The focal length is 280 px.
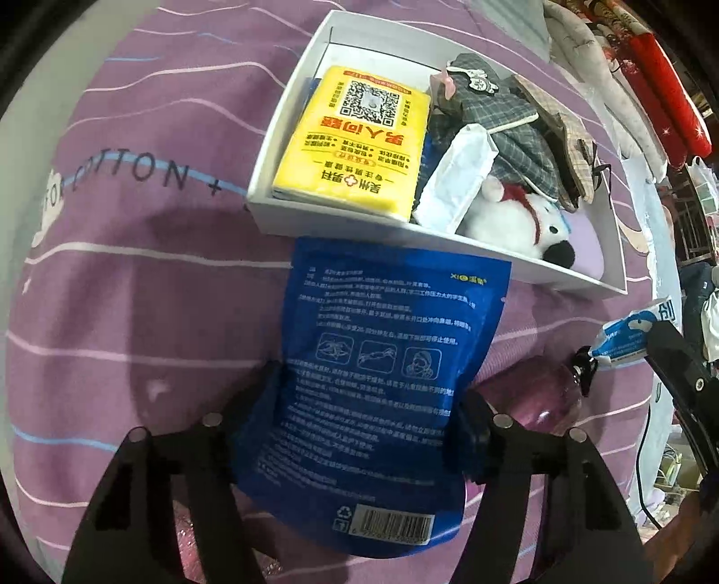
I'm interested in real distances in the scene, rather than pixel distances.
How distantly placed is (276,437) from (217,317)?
56 mm

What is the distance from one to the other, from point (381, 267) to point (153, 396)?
112 millimetres

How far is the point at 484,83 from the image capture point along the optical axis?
0.403 ft

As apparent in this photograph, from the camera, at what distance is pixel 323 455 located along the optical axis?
3.53 inches

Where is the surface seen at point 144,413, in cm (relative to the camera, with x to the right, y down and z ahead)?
(-8.8, 4.9, 8.3)

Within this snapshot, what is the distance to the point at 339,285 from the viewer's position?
116 mm

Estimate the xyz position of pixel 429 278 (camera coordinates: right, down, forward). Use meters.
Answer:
(0.028, -0.007, 0.104)

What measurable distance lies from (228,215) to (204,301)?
0.044m

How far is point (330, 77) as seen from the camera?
0.127 meters

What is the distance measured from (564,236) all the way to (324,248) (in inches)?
5.58

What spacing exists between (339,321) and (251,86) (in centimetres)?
14.3

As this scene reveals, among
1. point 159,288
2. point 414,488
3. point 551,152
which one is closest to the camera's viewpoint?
point 414,488

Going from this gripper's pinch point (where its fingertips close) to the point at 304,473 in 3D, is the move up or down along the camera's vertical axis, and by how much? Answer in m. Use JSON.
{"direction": "down", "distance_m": 0.032}

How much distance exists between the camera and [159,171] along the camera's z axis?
0.094 m

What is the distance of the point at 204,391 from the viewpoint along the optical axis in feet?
0.309

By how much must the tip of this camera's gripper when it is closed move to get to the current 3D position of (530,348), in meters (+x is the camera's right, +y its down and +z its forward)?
(0.102, -0.004, 0.006)

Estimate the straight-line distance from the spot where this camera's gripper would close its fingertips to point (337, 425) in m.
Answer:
0.040

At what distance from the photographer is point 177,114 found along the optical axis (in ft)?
0.318

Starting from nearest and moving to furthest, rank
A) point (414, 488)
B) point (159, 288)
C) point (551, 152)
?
point (414, 488) → point (159, 288) → point (551, 152)

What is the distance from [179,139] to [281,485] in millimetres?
161

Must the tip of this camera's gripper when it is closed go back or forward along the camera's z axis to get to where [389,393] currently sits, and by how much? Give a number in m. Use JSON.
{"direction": "back", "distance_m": 0.038}

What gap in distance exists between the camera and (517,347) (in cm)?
13.3

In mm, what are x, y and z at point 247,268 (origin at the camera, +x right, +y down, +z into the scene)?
(-49, -12, 119)

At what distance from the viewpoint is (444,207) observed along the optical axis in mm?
137

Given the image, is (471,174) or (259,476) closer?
(259,476)

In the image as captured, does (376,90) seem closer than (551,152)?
Yes

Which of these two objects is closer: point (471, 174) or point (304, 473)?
point (304, 473)
